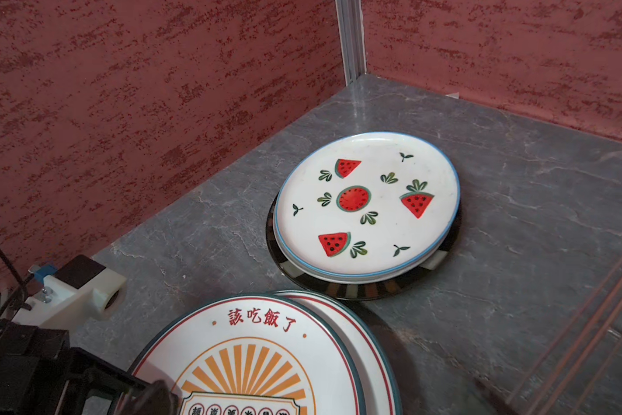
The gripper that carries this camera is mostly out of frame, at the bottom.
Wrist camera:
Question: What left-right shift would put the TCP in line with the dish rack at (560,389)?
Answer: right by 18.7 centimetres

Question: By how much should the gripper move forward to bring its tips level with the dish rack?
Answer: 8.7 centimetres

